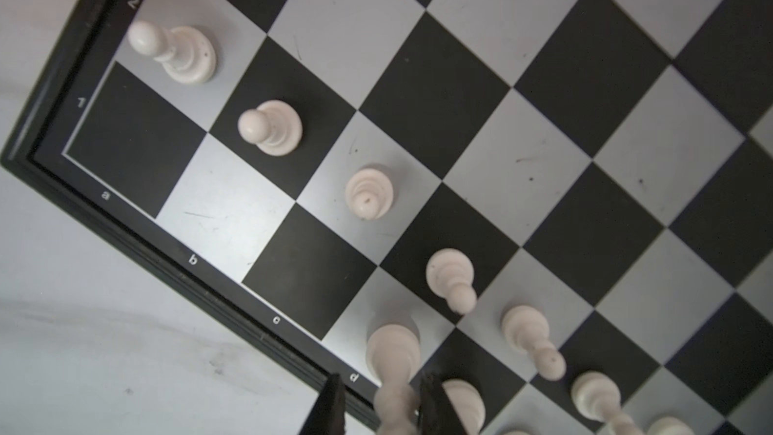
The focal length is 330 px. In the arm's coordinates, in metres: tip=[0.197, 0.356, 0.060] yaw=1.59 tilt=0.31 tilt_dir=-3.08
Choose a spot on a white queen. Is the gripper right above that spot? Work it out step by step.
White queen: pixel (393, 353)
Going straight down, the gripper lands at: (376, 391)
Gap right in the picture ≈ 0.005 m
Gap up in the picture ≈ 0.001 m
Picture right, in the arm's axes = (cos(yaw), sin(yaw)) = (cos(1.59), sin(1.59)) = (-0.019, 1.000)
Picture up, in the arm's axes = (-sin(yaw), cos(yaw)) = (-1.000, -0.019)
Move = gap right * picture right + gap up * picture up = 0.005 * (-0.019, 1.000) + 0.001 * (-1.000, -0.019) = (-0.001, 0.005) m
Goal = tip + move = (0.197, 0.356) + (-0.001, 0.005) = (0.196, 0.361) m
Length of the move = sqrt((-0.001)^2 + 0.005^2) = 0.005 m
Lined up (within 0.02 m)? 0.005 < 0.02, so yes
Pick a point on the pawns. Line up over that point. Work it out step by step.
Pawns: pixel (529, 333)
Going straight down, the gripper lands at: (376, 391)
Gap right in the picture ≈ 0.051 m
Gap up in the picture ≈ 0.007 m
Picture right, in the arm's axes = (cos(yaw), sin(yaw)) = (cos(1.59), sin(1.59)) = (-0.019, 1.000)
Picture up, in the arm's axes = (-sin(yaw), cos(yaw)) = (-1.000, -0.019)
Move = gap right * picture right + gap up * picture up = 0.051 * (-0.019, 1.000) + 0.007 * (-1.000, -0.019) = (-0.008, 0.051) m
Goal = tip + move = (0.197, 0.356) + (-0.008, 0.051) = (0.189, 0.407) m
Length of the move = sqrt((-0.008)^2 + 0.051^2) = 0.052 m
Lined up already (within 0.02 m)? 0.052 >= 0.02, so no
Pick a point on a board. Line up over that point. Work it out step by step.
Board: pixel (551, 170)
Going straight down, the gripper lands at: (376, 391)
Gap right in the picture ≈ 0.059 m
Gap up in the picture ≈ 0.058 m
Picture right, in the arm's axes = (cos(yaw), sin(yaw)) = (cos(1.59), sin(1.59)) = (-0.019, 1.000)
Picture up, in the arm's axes = (-sin(yaw), cos(yaw)) = (-1.000, -0.019)
Move = gap right * picture right + gap up * picture up = 0.059 * (-0.019, 1.000) + 0.058 * (-1.000, -0.019) = (-0.059, 0.058) m
Goal = tip + move = (0.197, 0.356) + (-0.059, 0.058) = (0.138, 0.414) m
Length of the move = sqrt((-0.059)^2 + 0.058^2) = 0.083 m
Lined up already (within 0.02 m)? 0.083 >= 0.02, so no
